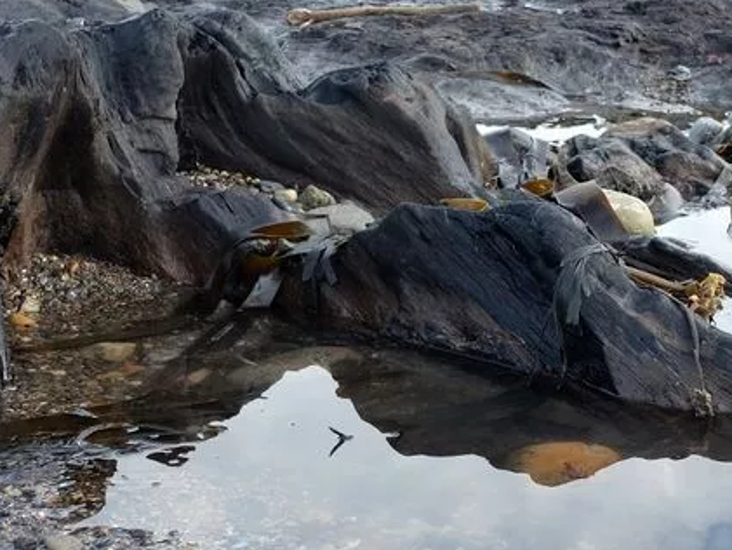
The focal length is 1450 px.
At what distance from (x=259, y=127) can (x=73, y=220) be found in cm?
96

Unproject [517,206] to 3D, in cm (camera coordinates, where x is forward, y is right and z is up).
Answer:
(469, 49, 22)

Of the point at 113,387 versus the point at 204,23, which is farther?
the point at 204,23

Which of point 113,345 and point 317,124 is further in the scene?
point 317,124

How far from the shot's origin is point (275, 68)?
20.5 feet

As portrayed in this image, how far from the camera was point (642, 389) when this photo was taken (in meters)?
4.09

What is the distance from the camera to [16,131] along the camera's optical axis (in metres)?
4.97

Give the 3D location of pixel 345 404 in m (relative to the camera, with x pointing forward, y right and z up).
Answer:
(4.15, -0.06, -0.37)

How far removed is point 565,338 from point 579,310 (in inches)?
4.0

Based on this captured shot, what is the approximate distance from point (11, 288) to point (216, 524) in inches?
70.5

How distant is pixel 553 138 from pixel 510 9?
3913mm

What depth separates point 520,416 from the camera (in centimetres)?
402

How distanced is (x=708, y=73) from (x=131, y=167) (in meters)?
5.32

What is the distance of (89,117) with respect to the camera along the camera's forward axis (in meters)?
5.17

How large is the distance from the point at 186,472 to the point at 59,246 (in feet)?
5.52

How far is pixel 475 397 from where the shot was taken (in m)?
4.17

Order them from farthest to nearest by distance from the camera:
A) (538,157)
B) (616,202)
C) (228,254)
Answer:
1. (538,157)
2. (616,202)
3. (228,254)

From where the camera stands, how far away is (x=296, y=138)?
578cm

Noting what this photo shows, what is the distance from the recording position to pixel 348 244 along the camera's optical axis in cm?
480

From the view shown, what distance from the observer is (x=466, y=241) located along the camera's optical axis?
468 centimetres

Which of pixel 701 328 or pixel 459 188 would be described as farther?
pixel 459 188

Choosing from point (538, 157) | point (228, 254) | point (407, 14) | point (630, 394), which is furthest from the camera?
point (407, 14)

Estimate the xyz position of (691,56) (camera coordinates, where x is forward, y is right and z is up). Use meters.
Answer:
(9.90, 2.24, 1.50)
